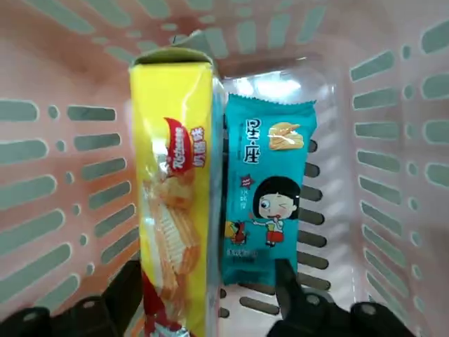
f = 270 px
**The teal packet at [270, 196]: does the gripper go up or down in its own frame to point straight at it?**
The gripper should go up.

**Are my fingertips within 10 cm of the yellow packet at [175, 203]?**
Yes

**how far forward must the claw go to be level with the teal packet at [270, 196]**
15 mm more.

